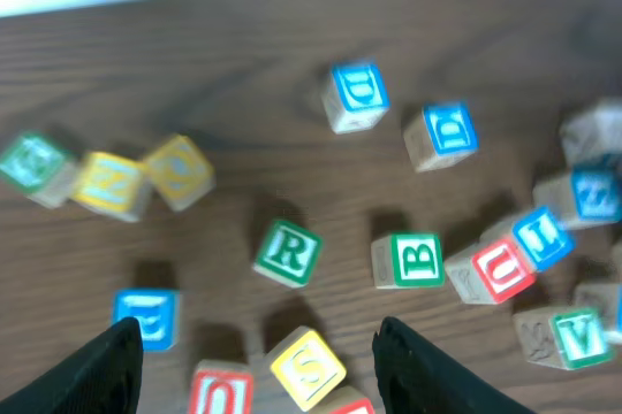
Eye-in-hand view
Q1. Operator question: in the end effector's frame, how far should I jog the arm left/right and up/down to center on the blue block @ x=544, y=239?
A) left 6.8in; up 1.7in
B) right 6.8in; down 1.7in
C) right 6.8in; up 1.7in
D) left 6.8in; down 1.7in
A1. B) right 6.8in; down 1.7in

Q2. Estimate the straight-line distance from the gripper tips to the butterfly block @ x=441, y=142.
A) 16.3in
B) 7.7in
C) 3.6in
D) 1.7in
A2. B) 7.7in

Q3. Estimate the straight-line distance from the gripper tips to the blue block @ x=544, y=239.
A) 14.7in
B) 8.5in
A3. B) 8.5in

